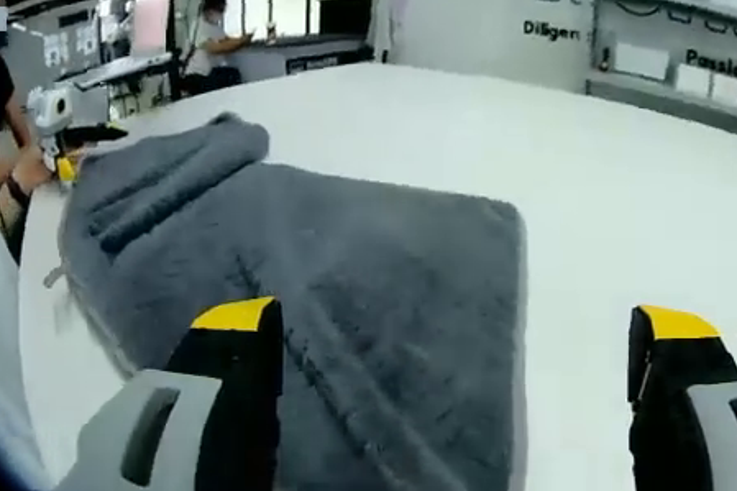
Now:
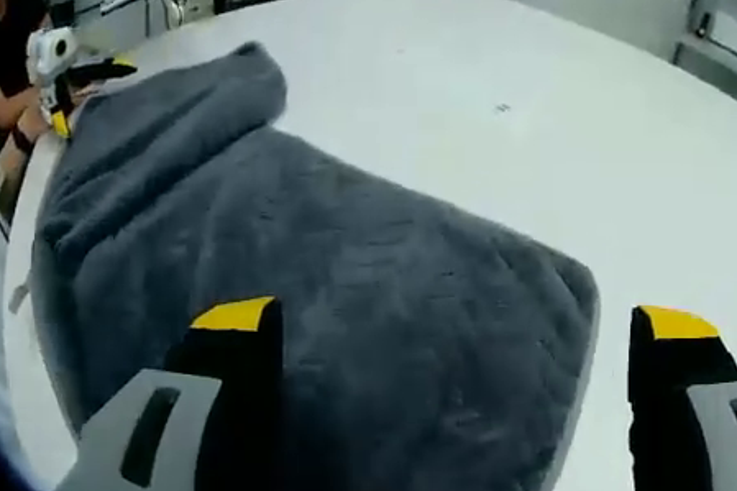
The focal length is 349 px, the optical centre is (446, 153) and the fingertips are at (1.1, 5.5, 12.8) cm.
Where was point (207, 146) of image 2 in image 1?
[217, 173]
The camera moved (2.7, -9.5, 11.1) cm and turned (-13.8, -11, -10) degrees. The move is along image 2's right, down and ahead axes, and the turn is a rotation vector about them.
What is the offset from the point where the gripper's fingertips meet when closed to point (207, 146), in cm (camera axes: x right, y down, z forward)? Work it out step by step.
Same point in image 1: (217, 173)
Lens distortion: large, but it has little effect on this depth
Corrected for the turn = (217, 173) rotated by (13.8, 11, 10) degrees = (305, 59)
Parallax in x = 305 − 207 = 98 px
Pixels from centre = 305 − 446 = -141 px
Depth = (focal length × move right − pixels from centre × move ahead) ÷ parallax = (349 × 2.7 − (-141) × 11.1) ÷ 98 = (942.3 − (-1565.1)) ÷ 98 = 2507.4 ÷ 98 = 25.6 cm
Right of the camera ≈ -21.2 cm
Down from the camera ≈ -0.6 cm
From the fingertips = (right, down, depth) − fingertips = (-21.2, -0.6, 25.6) − (1.1, 5.5, 12.8) = (-22.3, -6.1, 12.8) cm
If I closed now, would that point be between the fingertips? no
